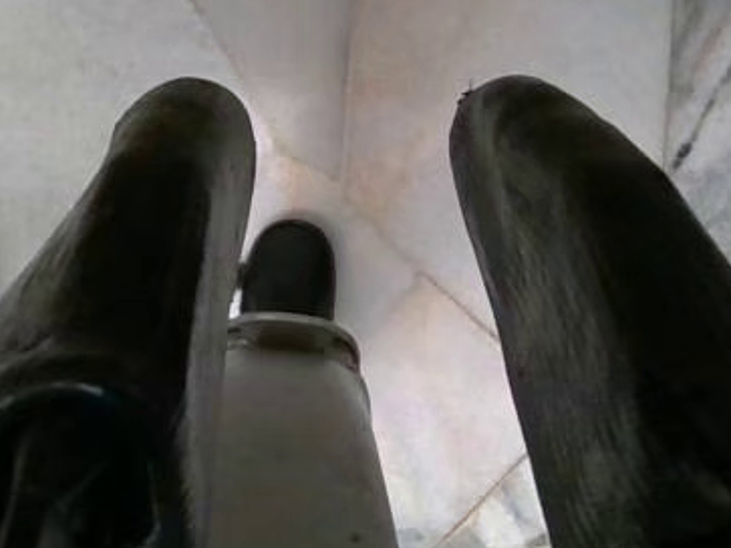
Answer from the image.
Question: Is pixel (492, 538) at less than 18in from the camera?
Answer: Nope

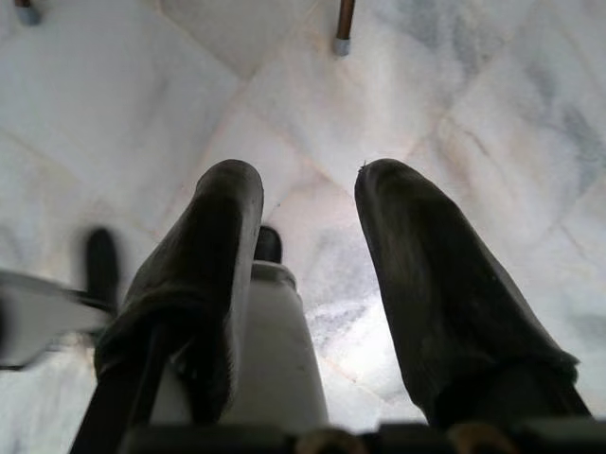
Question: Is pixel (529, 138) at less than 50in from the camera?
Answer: Yep

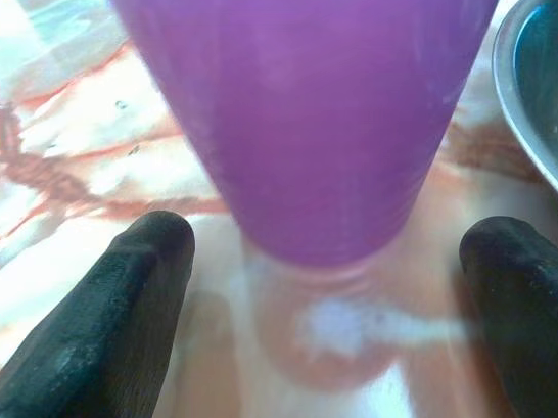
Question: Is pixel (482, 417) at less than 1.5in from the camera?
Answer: Nope

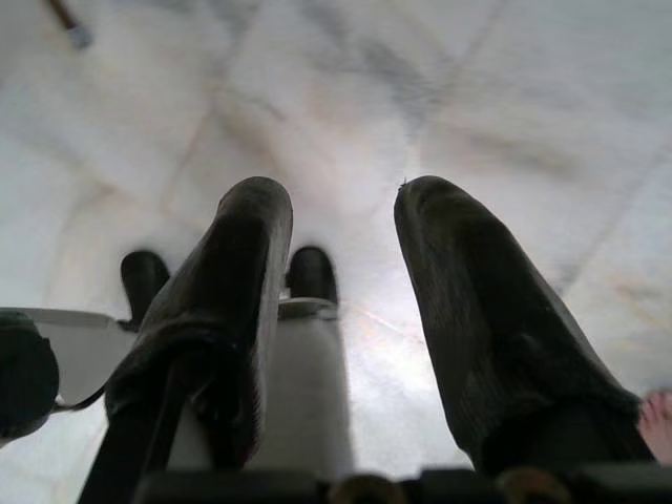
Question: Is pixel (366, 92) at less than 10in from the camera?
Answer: Nope

